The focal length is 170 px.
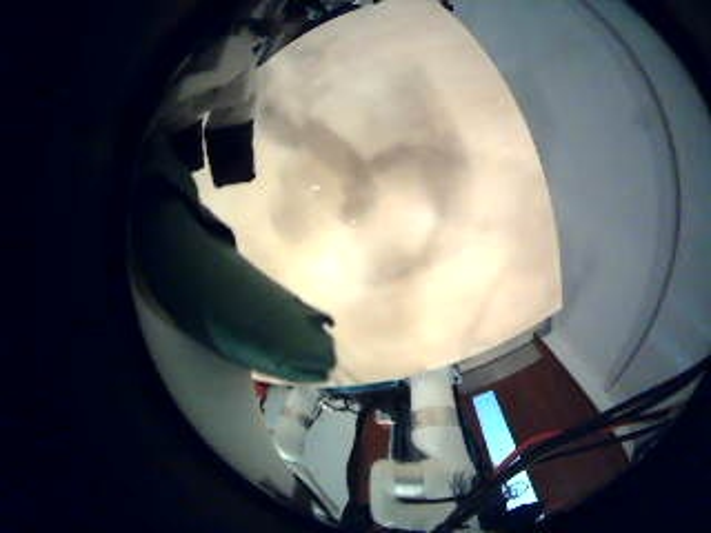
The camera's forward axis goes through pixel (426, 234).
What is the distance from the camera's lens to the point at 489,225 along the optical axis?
23.9 cm

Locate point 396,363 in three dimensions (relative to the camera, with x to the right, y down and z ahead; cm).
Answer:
(-6.2, 26.1, 28.3)

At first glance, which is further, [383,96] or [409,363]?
[409,363]

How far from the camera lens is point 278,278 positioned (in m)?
0.228

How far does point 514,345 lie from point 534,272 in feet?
4.379

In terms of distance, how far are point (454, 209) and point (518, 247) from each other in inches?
5.00

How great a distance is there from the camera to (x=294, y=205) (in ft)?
0.680

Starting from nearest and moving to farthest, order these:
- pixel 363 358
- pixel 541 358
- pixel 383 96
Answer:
pixel 383 96, pixel 363 358, pixel 541 358

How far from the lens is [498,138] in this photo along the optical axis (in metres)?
0.213

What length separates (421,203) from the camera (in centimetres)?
22.3

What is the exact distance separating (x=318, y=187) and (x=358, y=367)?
36.2 cm

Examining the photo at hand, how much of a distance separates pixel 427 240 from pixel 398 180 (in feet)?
0.301

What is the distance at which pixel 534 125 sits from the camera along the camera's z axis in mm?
467

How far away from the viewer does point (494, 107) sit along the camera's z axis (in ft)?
0.661

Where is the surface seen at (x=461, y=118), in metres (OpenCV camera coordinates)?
(0.048, -0.163, 0.203)

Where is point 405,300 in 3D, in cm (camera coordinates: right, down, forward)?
(-3.4, 10.5, 25.3)

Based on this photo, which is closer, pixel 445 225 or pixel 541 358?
pixel 445 225

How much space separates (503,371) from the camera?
3.405ft

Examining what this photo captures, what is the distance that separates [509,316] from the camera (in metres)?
0.281

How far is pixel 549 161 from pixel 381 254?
67.0cm

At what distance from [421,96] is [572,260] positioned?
38.43 inches

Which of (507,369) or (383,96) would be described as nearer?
(383,96)

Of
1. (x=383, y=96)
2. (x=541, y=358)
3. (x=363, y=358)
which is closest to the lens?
(x=383, y=96)
